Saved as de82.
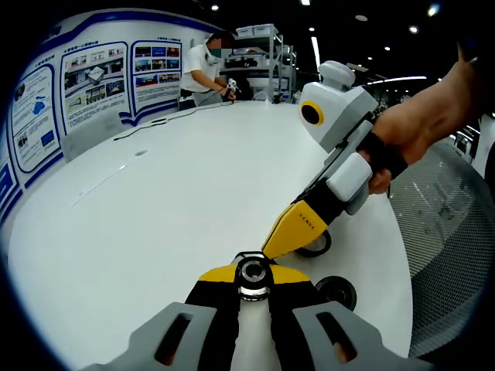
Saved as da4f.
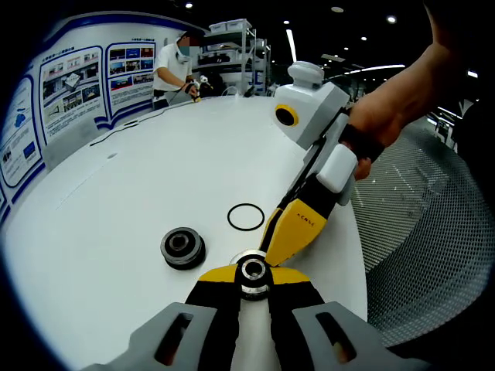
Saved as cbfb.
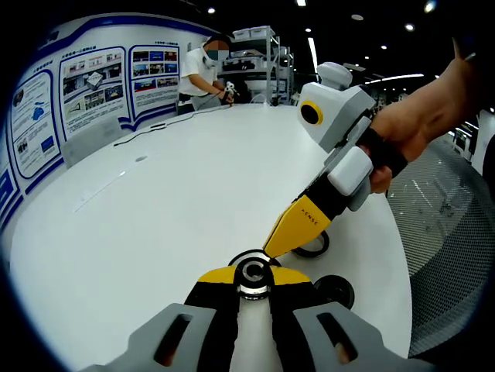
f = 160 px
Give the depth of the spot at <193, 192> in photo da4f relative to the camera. The spot at <193, 192> in photo da4f lies at roughly 0.230 metres from the camera.
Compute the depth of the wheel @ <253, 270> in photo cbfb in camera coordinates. Along the camera's viewing axis, the wheel @ <253, 270> in photo cbfb is 0.129 metres out.
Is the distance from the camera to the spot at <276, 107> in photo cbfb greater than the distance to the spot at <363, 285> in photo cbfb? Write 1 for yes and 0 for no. 1
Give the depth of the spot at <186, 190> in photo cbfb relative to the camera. The camera depth at the spot at <186, 190> in photo cbfb is 0.261 metres.
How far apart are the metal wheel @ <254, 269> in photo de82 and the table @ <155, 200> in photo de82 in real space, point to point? The vector from the metal wheel @ <254, 269> in photo de82 to the table @ <155, 200> in photo de82 has a length of 0.183 metres.
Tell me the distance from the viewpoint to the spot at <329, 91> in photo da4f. The spot at <329, 91> in photo da4f lies at roughly 0.120 metres from the camera.
